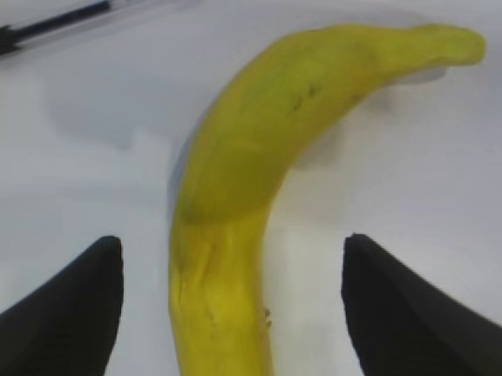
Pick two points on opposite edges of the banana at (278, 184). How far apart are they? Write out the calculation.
Physical size ≈ 12.7 cm
Opposite edges: (175, 340), (384, 27)
Size in the image = √((384 − 175)² + (340 − 27)²) = 376 px
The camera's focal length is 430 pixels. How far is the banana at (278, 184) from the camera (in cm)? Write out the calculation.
Depth = focal length × physical size ÷ size in the image = 430 × 12.7 ÷ 376 = 14.5 cm
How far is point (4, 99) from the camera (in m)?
0.187
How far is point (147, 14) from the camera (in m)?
0.171
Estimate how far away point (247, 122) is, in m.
0.136
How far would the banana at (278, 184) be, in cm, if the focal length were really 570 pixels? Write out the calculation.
Depth = focal length × physical size ÷ size in the image = 570 × 12.7 ÷ 376 = 19.3 cm
